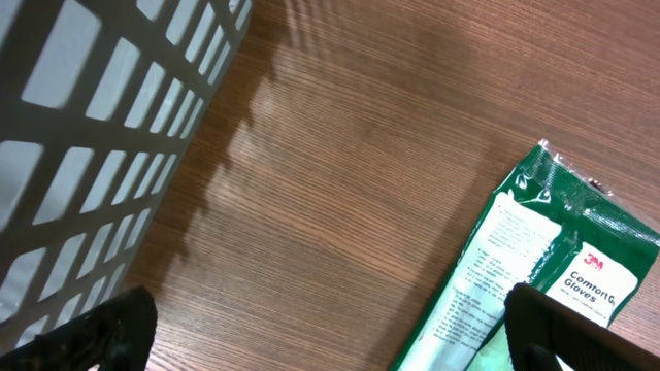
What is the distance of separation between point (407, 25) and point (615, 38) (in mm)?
165

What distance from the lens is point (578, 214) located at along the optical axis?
24.6 centimetres

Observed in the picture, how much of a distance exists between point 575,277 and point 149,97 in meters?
0.294

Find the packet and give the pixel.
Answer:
(536, 278)

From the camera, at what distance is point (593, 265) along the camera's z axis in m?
0.242

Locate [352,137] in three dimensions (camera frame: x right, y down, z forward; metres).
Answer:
(0.016, -0.037, 0.254)

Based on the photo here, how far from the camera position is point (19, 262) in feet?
0.329

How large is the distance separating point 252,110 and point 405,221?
0.143m

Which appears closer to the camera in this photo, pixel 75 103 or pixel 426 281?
pixel 75 103

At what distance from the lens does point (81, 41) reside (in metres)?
0.084

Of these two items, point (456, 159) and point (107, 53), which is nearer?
point (107, 53)

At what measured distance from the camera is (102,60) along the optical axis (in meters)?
0.096

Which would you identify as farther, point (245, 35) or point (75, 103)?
point (245, 35)

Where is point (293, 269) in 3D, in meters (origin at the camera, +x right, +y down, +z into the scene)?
(-0.029, 0.063, 0.253)

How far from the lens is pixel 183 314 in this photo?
0.823 ft

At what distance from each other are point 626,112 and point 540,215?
11.4cm

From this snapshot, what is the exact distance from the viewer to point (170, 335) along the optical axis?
251 millimetres

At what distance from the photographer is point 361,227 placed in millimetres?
255
